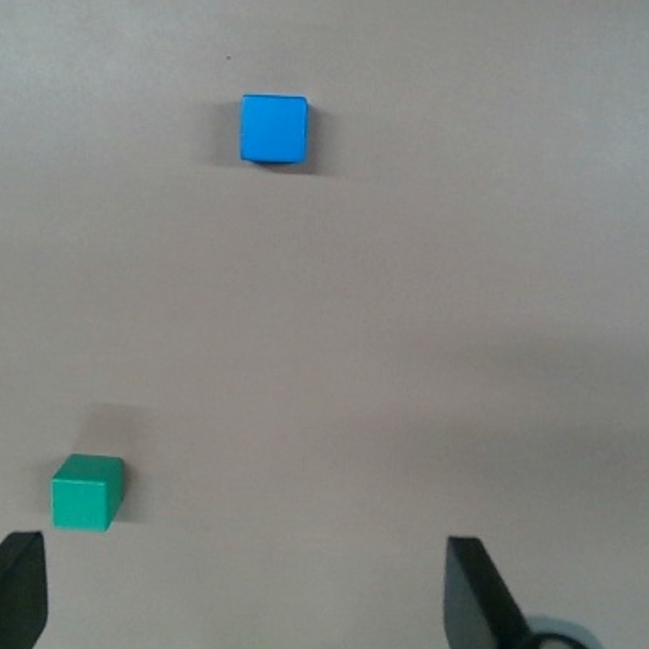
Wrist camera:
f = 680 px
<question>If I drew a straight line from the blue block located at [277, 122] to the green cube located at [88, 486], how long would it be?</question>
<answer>Around 34.8 centimetres, point to point.</answer>
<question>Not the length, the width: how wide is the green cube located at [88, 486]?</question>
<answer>Around 6.1 centimetres across.</answer>
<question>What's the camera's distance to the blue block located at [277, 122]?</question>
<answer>52.1 centimetres.</answer>
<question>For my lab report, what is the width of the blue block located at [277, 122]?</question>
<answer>roughly 5.0 centimetres</answer>
